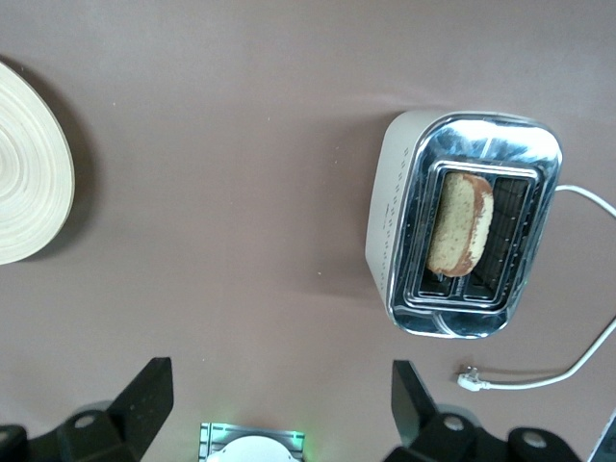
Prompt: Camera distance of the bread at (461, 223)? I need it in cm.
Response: 36 centimeters.

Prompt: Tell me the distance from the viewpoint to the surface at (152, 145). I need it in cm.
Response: 52 centimeters.

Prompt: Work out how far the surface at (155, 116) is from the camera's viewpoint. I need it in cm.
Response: 51 centimeters.

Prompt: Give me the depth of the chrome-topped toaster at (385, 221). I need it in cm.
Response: 45 centimeters.

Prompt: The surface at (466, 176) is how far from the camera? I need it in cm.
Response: 36 centimeters.

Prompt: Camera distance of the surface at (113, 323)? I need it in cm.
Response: 61 centimeters.

